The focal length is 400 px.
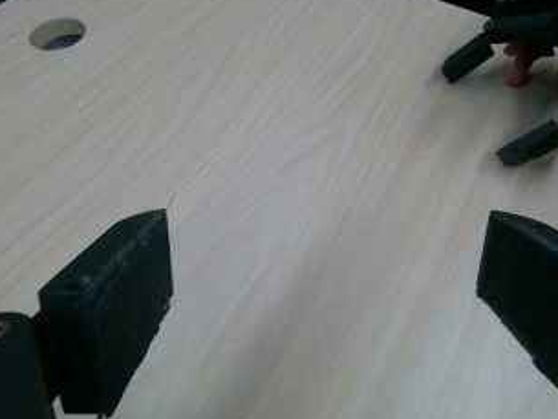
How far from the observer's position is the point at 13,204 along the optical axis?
273 mm

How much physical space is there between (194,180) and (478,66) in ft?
0.877

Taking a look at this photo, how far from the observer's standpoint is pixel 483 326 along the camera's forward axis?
0.228 metres

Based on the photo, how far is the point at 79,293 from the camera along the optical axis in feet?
0.210

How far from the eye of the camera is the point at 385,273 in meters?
0.246

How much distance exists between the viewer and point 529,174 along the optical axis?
0.932 ft

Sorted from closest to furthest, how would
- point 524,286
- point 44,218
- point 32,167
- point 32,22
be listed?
point 524,286, point 44,218, point 32,167, point 32,22

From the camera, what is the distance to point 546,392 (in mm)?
210

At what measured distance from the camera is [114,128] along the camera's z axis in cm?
30.9

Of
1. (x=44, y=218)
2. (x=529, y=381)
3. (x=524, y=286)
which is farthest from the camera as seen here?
(x=44, y=218)

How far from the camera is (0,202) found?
274mm

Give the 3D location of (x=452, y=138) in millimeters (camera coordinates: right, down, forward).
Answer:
(134, -55, 302)

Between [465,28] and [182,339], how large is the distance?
1.223 feet

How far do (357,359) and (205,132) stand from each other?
0.637 feet

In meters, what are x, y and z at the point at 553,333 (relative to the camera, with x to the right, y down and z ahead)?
(0.052, 0.024, 0.073)

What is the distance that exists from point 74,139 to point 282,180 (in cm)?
16.2

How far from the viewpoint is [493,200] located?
273 millimetres

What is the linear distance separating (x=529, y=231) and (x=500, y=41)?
0.292 m

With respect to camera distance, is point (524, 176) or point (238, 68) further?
point (238, 68)

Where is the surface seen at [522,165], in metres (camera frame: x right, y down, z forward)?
(0.181, -0.033, 0.289)

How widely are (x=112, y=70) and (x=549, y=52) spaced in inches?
14.35

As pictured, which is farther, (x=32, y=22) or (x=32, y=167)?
(x=32, y=22)

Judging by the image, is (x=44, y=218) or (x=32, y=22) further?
(x=32, y=22)
